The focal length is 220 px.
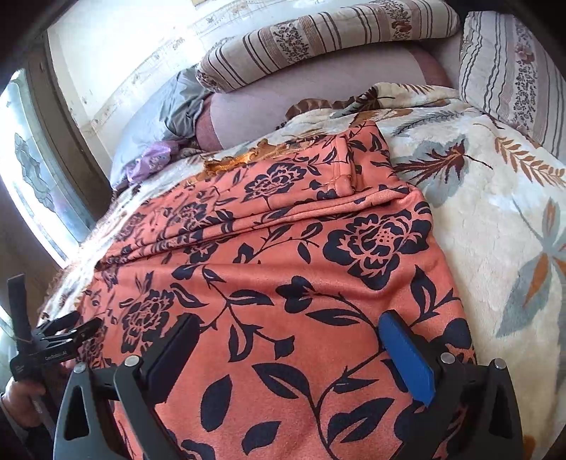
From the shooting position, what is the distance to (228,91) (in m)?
0.48

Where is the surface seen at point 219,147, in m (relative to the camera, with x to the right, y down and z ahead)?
(-0.204, -0.307, 0.580)

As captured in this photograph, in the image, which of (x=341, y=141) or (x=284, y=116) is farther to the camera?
(x=284, y=116)

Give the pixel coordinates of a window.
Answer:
(32, 183)

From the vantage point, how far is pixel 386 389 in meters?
0.07

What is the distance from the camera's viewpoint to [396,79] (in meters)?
0.38

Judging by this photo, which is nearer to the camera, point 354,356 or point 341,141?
point 354,356

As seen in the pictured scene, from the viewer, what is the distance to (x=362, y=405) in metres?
0.07

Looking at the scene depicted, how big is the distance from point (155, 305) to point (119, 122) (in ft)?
4.14

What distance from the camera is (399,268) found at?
10.7 cm

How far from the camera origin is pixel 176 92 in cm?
56.9

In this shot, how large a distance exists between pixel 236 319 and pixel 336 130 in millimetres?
370

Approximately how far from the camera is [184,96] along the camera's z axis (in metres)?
0.56

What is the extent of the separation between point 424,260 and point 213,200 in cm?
24.3

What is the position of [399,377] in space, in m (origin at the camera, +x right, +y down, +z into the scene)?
(0.051, 0.059, 0.077)

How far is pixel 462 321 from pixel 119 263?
15.84 inches

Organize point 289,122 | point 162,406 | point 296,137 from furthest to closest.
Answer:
1. point 289,122
2. point 296,137
3. point 162,406

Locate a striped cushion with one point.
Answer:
(513, 63)

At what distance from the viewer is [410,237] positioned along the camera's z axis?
122 millimetres
